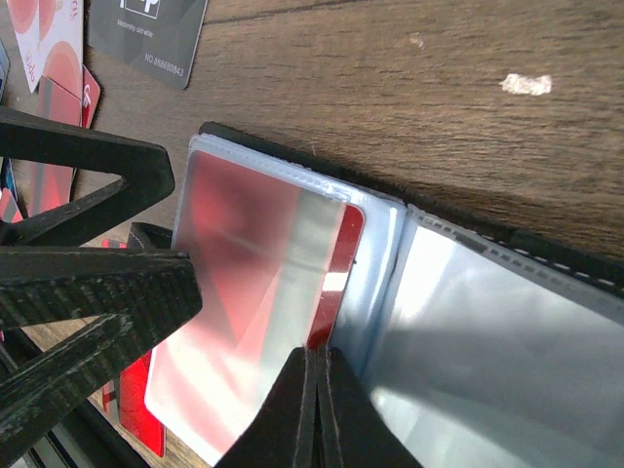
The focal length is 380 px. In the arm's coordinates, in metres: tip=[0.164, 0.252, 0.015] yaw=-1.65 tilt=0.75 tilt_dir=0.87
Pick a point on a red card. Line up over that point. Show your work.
Red card: pixel (59, 106)
Going straight down, the gripper lands at: (332, 363)
Gap right in the image ≈ -0.165 m
Gap up in the image ≈ 0.097 m
Image right, in the arm's axes = (cos(yaw), sin(yaw)) = (cos(-1.65), sin(-1.65)) = (-0.079, -0.997)
Image up, in the arm's axes = (-sin(yaw), cos(yaw)) = (0.997, -0.079)
Move = gap right × image right + gap up × image up = -0.165 × (-0.079, -0.997) + 0.097 × (0.997, -0.079) = (0.110, 0.157) m
New position = tip + move = (0.164, 0.252) + (0.110, 0.157) = (0.274, 0.409) m
Distance to move = √(0.110² + 0.157²) = 0.192 m
Already lined up (within 0.02 m)? 0.192 ≥ 0.02, so no
